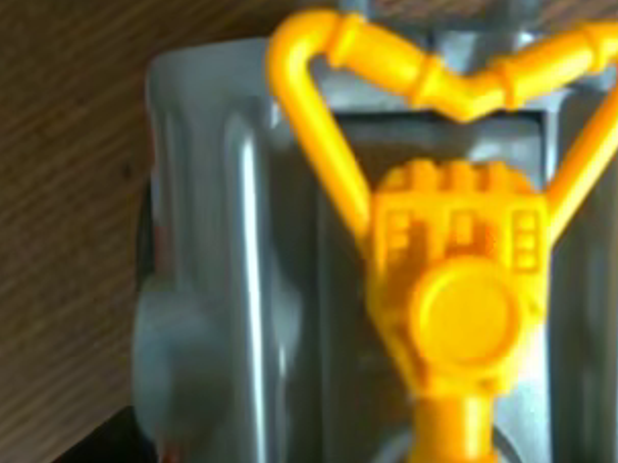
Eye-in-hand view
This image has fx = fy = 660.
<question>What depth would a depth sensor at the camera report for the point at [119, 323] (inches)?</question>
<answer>4.7 inches, roughly.</answer>
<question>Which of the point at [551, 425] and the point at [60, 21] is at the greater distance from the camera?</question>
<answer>The point at [60, 21].</answer>
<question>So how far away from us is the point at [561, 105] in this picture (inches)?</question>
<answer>About 2.3 inches.</answer>
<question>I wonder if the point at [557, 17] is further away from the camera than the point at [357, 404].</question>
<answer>yep</answer>
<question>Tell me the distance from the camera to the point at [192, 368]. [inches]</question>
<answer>Maybe 2.5 inches.</answer>
